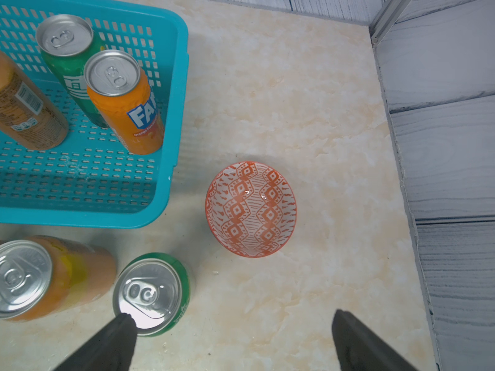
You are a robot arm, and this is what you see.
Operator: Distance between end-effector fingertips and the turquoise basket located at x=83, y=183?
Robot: I estimate 0.298m.
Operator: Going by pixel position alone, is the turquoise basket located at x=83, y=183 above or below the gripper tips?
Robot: In the photo, the turquoise basket located at x=83, y=183 is above the gripper tips.
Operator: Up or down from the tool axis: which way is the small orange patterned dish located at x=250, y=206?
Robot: It's down.
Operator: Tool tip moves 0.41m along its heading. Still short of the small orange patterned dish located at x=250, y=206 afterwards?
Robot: No.
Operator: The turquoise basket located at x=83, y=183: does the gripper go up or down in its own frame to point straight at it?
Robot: The gripper should go down.
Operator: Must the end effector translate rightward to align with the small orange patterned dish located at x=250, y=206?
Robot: Yes.
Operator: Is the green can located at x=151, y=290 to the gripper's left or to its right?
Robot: Easy: left.
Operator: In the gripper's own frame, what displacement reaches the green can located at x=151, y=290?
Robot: It's 0.070m to the left, 0.052m down and 0.057m forward in the gripper's frame.
